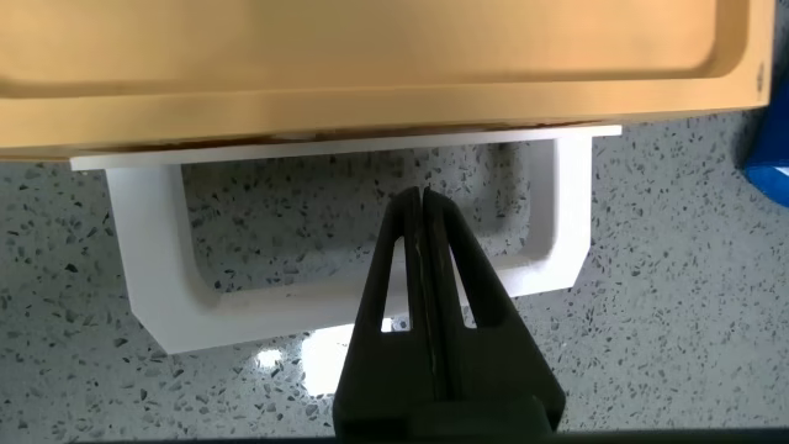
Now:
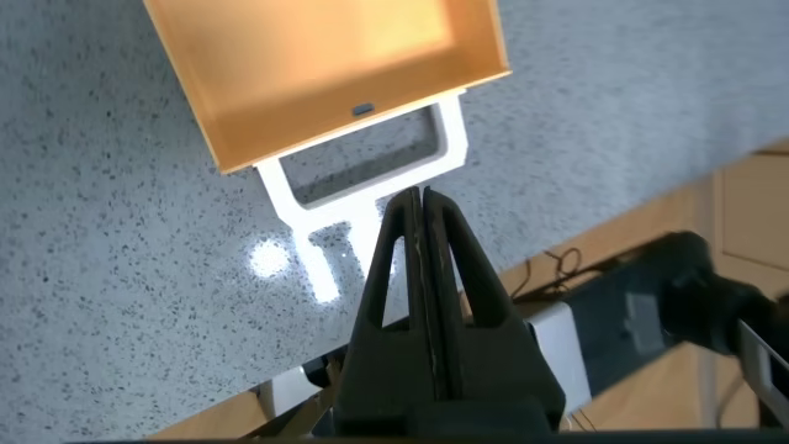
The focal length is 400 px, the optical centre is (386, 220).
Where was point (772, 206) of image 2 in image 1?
out of view
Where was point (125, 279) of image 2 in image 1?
out of view
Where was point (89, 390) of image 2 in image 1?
out of view
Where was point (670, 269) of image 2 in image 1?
out of view
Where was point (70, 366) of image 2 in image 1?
out of view
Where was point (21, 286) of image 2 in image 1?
out of view
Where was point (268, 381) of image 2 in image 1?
out of view
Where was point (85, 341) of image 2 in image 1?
out of view
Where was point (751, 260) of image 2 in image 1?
out of view
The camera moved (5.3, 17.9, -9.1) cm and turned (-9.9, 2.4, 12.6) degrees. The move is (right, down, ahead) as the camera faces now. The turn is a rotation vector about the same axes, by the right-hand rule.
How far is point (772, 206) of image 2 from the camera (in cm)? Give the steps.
In image 1: out of view, so can't triangulate
Depth: about 138.6 cm
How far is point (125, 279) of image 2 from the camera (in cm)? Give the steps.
In image 1: out of view, so can't triangulate
Depth: about 27.1 cm
